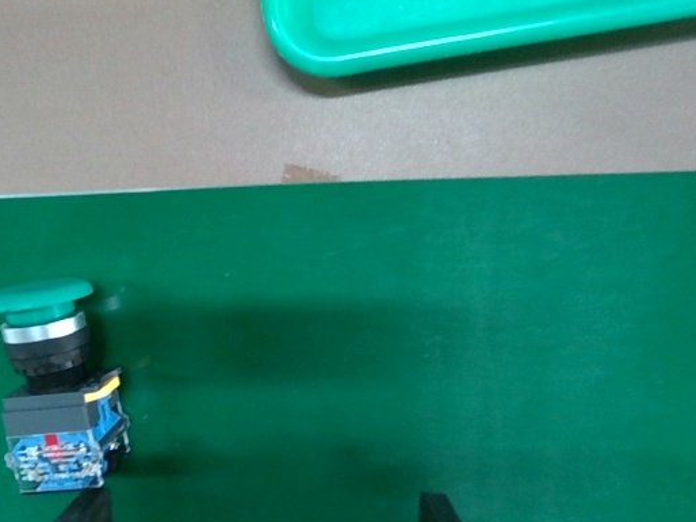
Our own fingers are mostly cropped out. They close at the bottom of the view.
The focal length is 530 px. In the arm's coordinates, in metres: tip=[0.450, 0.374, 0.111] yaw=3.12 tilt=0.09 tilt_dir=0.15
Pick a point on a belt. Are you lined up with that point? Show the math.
Belt: pixel (478, 366)
Going straight down, the gripper lands at: (286, 449)
Offset right in the image ≈ 0.073 m
Offset up in the image ≈ 0.034 m
Image right, in the arm's axes = (cos(yaw), sin(yaw)) = (cos(3.12), sin(3.12)) = (-1.000, 0.022)
Image up, in the arm's axes = (-sin(yaw), cos(yaw)) = (-0.022, -1.000)
Move = offset right × image right + offset up × image up = 0.073 × (-1.000, 0.022) + 0.034 × (-0.022, -1.000) = (-0.074, -0.032) m
Target = tip + move = (0.450, 0.374) + (-0.074, -0.032) = (0.376, 0.342) m
Distance to move = √((-0.074)² + (-0.032)²) = 0.081 m
Lined up (within 0.02 m)? 0.081 ≥ 0.02, so no
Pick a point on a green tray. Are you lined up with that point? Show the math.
Green tray: pixel (409, 48)
Going straight down, the gripper lands at: (286, 449)
Offset right in the image ≈ 0.051 m
Offset up in the image ≈ 0.165 m
Image right, in the arm's axes = (cos(yaw), sin(yaw)) = (cos(3.12), sin(3.12)) = (-1.000, 0.022)
Image up, in the arm's axes = (-sin(yaw), cos(yaw)) = (-0.022, -1.000)
Move = offset right × image right + offset up × image up = 0.051 × (-1.000, 0.022) + 0.165 × (-0.022, -1.000) = (-0.055, -0.164) m
Target = tip + move = (0.450, 0.374) + (-0.055, -0.164) = (0.395, 0.210) m
Distance to move = √((-0.055)² + (-0.164)²) = 0.173 m
Lined up (within 0.02 m)? 0.173 ≥ 0.02, so no
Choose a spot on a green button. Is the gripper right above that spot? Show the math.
Green button: pixel (50, 392)
Going straight down, the gripper lands at: (286, 449)
Offset right in the image ≈ -0.077 m
Offset up in the image ≈ 0.031 m
Image right, in the arm's axes = (cos(yaw), sin(yaw)) = (cos(3.12), sin(3.12)) = (-1.000, 0.022)
Image up, in the arm's axes = (-sin(yaw), cos(yaw)) = (-0.022, -1.000)
Move = offset right × image right + offset up × image up = -0.077 × (-1.000, 0.022) + 0.031 × (-0.022, -1.000) = (0.076, -0.033) m
Target = tip + move = (0.450, 0.374) + (0.076, -0.033) = (0.526, 0.341) m
Distance to move = √(0.076² + (-0.033)²) = 0.083 m
Lined up (within 0.02 m)? 0.083 ≥ 0.02, so no
